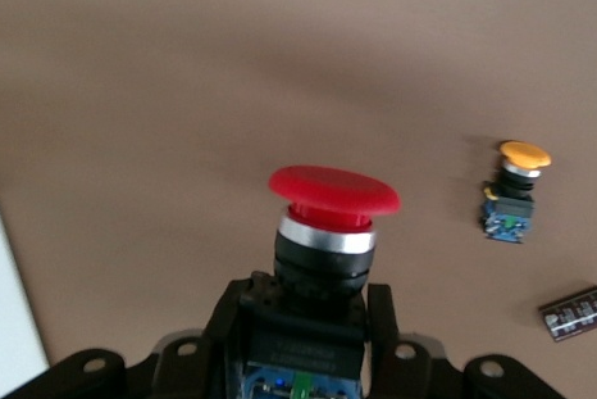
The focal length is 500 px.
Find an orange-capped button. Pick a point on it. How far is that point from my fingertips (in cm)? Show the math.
Where the fingertips would meet: pixel (312, 313), depth ~ 16.4 cm
Orange-capped button: pixel (514, 195), depth ~ 40.8 cm
Forward = object depth - fingertip depth = 40.8 - 16.4 = 24.4 cm
Right of the fingertips ~ 15.0 cm
Down from the fingertips ~ -0.8 cm
Straight-line distance = sqrt(forward**2 + right**2 + down**2) = sqrt(24.4**2 + 15.0**2 + (-0.8)**2) = 28.7 cm
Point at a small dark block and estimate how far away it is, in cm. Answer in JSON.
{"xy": [579, 314], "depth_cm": 44.2}
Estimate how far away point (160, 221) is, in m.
0.45
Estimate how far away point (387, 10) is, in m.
0.39
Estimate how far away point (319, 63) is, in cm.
40.5
